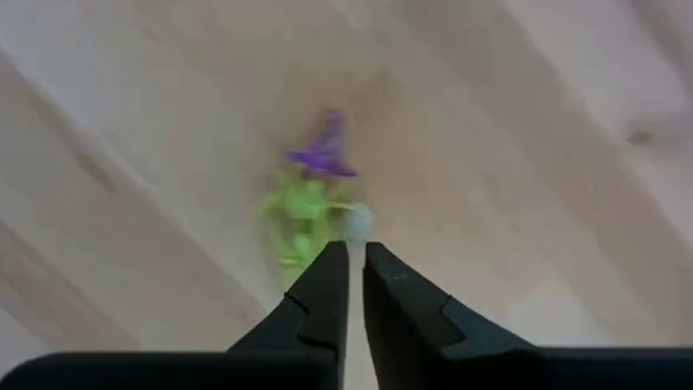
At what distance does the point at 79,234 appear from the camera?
145mm

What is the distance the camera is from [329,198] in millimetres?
150

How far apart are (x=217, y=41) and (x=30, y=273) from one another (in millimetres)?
108

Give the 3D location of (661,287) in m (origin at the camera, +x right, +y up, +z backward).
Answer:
(0.122, -0.036, -0.168)

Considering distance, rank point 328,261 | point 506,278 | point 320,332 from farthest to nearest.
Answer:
point 506,278
point 328,261
point 320,332

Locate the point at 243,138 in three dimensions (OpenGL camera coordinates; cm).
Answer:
(-3.6, 1.9, -14.4)

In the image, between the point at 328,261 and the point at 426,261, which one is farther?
the point at 426,261

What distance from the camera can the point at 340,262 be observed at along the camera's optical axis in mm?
92

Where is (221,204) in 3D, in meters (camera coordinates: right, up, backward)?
(-0.045, -0.003, -0.148)

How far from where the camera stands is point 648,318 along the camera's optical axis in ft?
0.560

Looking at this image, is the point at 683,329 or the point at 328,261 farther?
the point at 683,329

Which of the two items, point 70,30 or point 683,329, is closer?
point 70,30

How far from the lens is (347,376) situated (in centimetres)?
16.4

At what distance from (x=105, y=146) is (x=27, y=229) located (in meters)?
0.042

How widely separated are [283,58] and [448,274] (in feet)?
0.321

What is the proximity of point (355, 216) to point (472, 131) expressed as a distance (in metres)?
0.051

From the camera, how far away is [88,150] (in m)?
0.140

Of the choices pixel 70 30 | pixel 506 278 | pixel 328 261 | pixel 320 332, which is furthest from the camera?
pixel 506 278

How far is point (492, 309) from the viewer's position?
0.164 meters

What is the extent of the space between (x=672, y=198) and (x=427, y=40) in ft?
0.360

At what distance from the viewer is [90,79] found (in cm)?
13.6

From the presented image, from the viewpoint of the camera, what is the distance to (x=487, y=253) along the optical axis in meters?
0.160

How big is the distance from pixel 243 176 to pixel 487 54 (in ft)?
0.308
